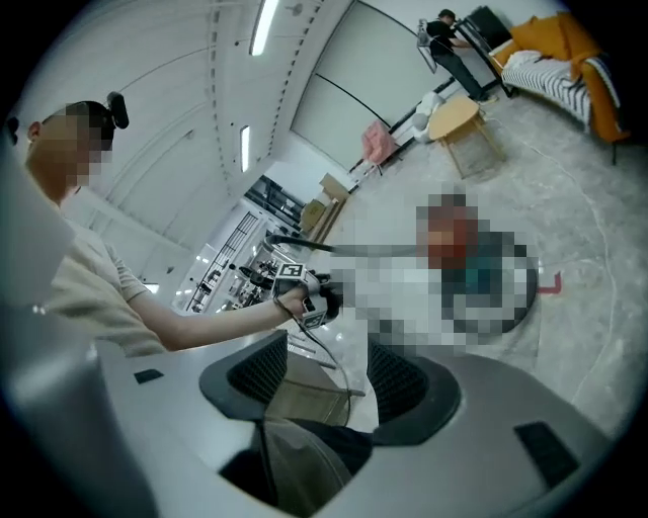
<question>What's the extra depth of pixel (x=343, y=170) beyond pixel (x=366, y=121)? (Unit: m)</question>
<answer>1.38 metres.</answer>
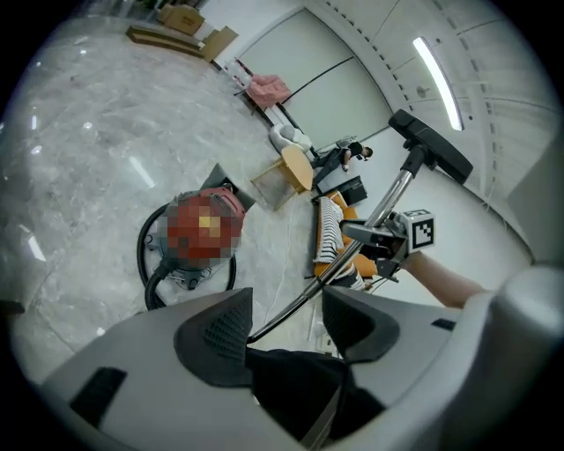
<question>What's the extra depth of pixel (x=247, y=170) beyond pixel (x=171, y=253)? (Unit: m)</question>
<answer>1.03 metres.</answer>
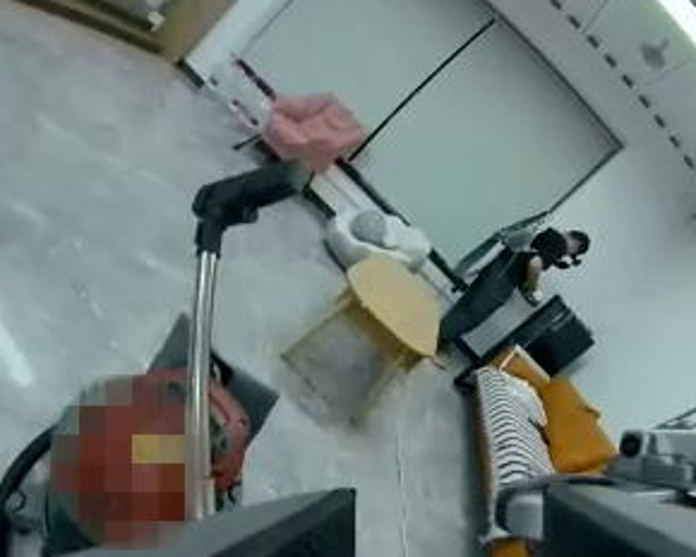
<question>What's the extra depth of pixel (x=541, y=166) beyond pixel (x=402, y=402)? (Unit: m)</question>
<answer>1.19 metres.</answer>
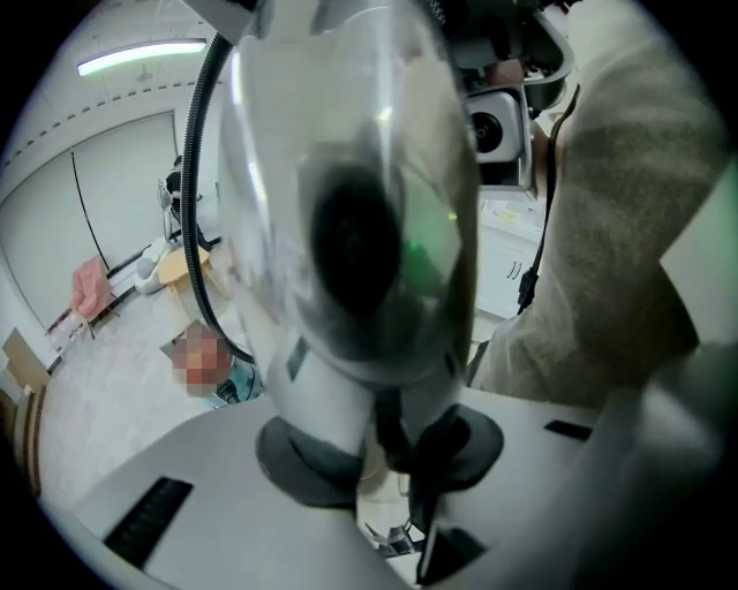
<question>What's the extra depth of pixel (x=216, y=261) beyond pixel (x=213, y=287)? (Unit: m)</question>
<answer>0.45 metres.</answer>
